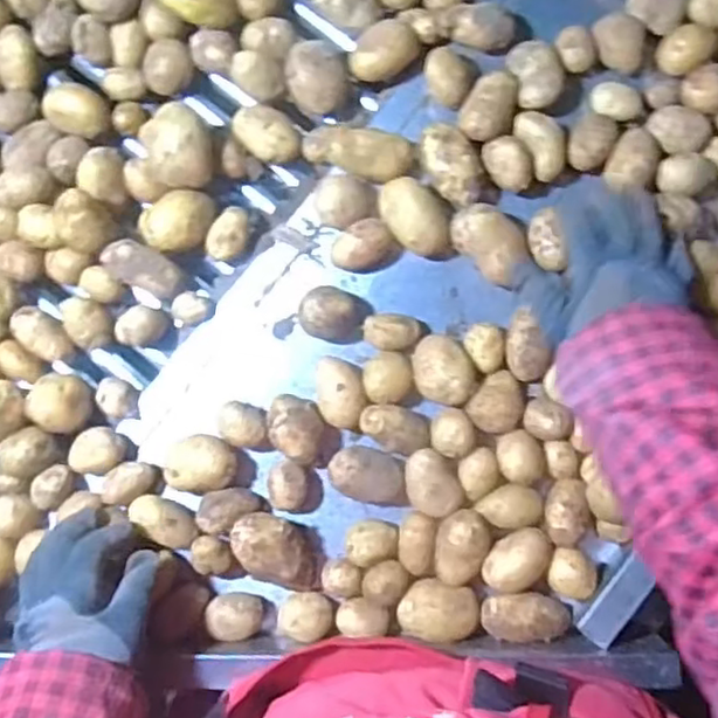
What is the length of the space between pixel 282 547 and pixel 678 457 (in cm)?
29.6

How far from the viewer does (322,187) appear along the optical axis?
61.7cm

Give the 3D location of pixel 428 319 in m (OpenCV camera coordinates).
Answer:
(0.058, -0.033, 0.638)

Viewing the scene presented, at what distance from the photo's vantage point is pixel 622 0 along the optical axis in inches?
25.09

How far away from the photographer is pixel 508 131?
2.038ft

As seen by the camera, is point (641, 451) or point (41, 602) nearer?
point (641, 451)

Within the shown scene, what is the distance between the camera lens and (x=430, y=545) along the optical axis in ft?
1.98

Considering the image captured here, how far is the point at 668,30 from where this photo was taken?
24.49 inches

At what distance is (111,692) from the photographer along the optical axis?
0.50 m

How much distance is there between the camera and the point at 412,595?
0.59 meters

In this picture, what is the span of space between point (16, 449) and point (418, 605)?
1.099 ft

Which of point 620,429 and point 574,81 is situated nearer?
point 620,429

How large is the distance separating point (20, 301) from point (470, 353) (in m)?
0.39

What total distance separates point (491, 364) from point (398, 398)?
3.05 inches

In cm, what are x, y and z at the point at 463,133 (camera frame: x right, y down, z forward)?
(8.3, -18.0, 60.8)

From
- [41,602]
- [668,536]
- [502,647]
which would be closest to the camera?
[668,536]

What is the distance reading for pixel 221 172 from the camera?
2.056ft

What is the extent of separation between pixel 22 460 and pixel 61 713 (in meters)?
0.21

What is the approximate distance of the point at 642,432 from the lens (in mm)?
453

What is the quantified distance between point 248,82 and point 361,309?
21.1cm

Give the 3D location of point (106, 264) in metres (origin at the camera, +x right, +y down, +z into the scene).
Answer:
(-0.204, -0.077, 0.619)

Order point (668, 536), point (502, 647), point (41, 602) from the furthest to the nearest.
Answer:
1. point (502, 647)
2. point (41, 602)
3. point (668, 536)

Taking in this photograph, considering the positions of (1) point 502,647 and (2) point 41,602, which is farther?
(1) point 502,647
